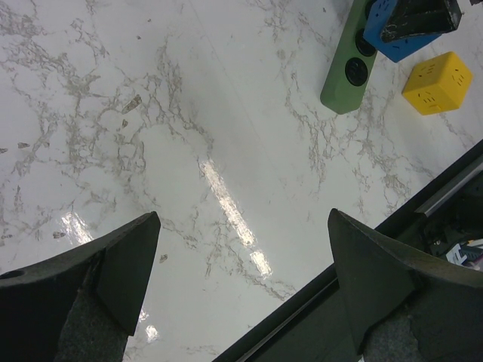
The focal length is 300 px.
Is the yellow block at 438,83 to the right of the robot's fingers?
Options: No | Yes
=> Yes
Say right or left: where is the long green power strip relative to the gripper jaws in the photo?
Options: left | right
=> right
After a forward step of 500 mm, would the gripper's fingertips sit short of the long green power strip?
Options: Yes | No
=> No
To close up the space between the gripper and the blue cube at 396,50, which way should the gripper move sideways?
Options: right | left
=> right
